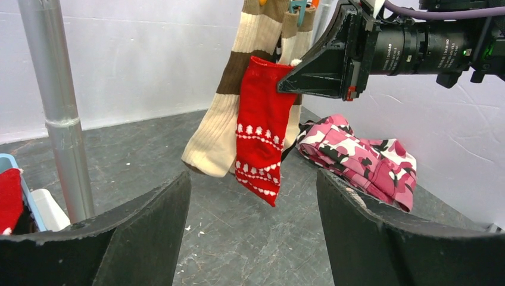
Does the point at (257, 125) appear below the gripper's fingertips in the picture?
No
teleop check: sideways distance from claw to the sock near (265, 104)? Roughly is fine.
Right 16 millimeters
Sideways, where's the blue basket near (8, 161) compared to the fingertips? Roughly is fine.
Left 366 millimeters
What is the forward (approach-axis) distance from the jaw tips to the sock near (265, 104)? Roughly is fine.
Approx. 181 millimeters
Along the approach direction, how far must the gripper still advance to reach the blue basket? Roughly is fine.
Approx. 143 millimeters
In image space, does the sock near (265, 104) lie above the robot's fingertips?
Yes
